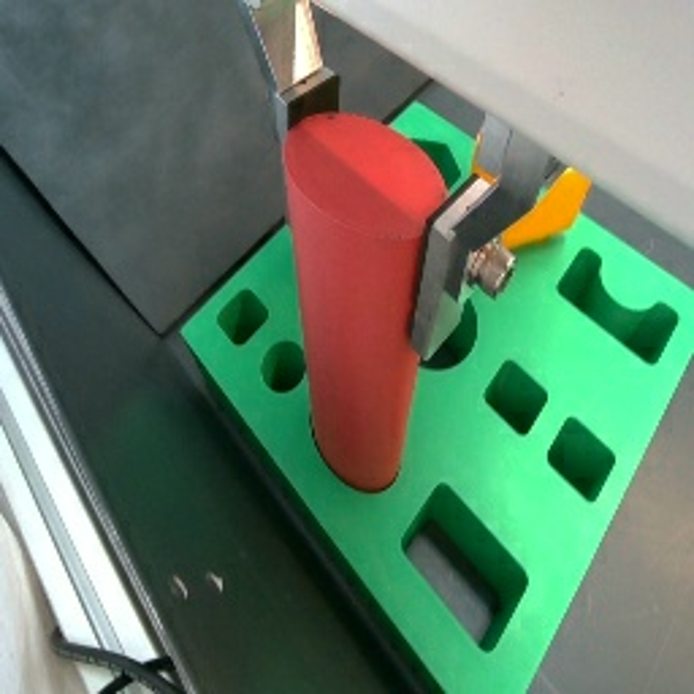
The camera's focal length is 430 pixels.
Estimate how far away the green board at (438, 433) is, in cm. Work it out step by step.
Actual size ≈ 24.4 cm
Edge pixels: (317, 524), (658, 269)
Size in pixels = sqrt((658 - 317)^2 + (524 - 269)^2) = 426 px
Depth = focal length * actual size / size in pixels = 430 * 24.4 / 426 = 24.6 cm
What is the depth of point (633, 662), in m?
0.227
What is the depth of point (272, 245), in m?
0.285
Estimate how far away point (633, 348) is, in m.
0.288
